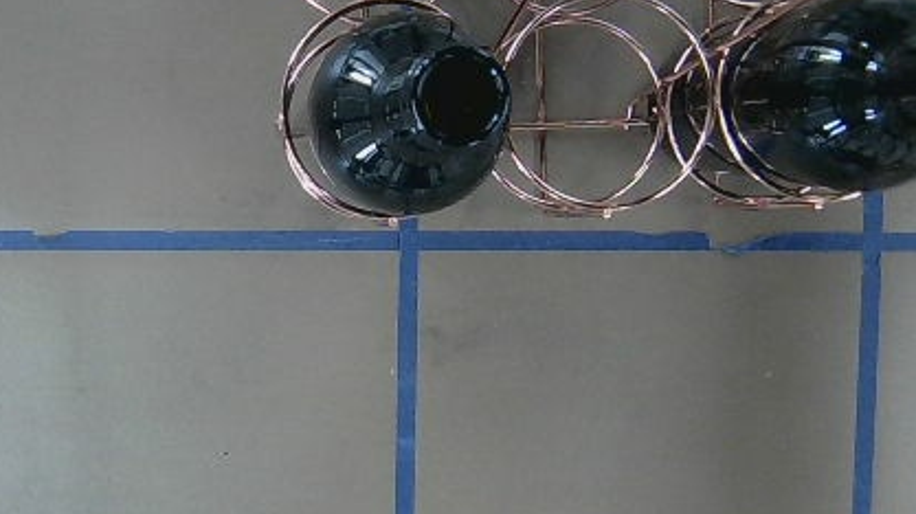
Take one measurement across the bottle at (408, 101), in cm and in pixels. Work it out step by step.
Real span ≈ 6.9 cm
Opposite edges: (390, 17), (432, 210)
Apparent span = sqrt((432 - 390)^2 + (210 - 17)^2) = 198 px
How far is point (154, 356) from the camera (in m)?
0.516
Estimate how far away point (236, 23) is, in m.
0.506
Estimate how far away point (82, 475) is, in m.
0.520
